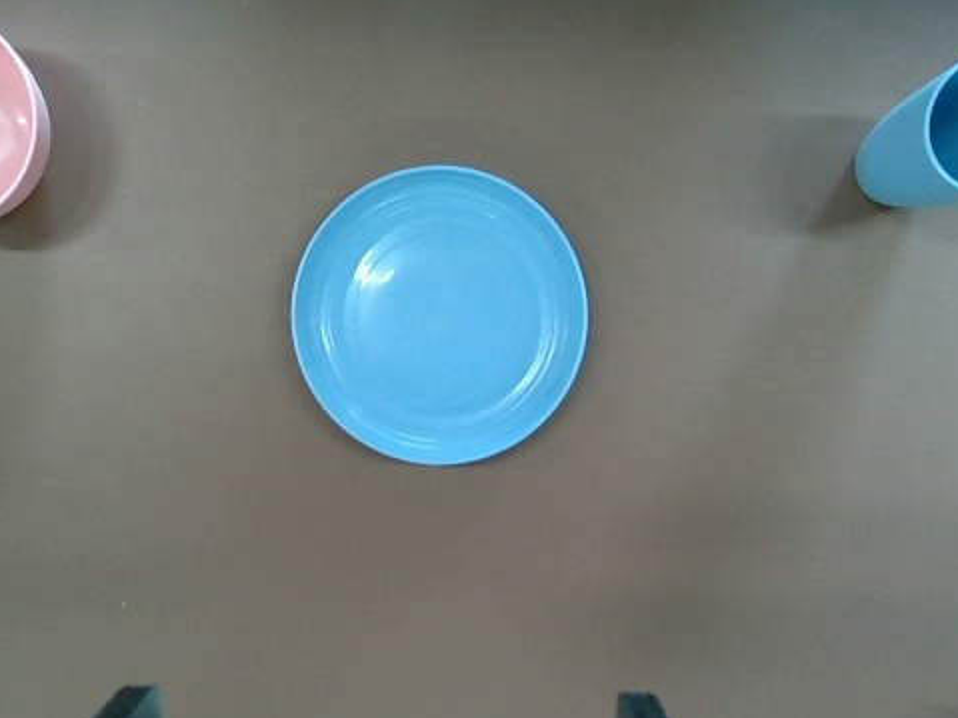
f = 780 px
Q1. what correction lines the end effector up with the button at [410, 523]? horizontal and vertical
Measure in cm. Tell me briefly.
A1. No button in view, so I can't say.

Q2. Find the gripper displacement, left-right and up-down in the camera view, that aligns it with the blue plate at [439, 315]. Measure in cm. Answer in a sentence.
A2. In its own frame, the gripper should go toward the blue plate at [439, 315] by 0.9 centimeters to the right and 9.5 centimeters up.

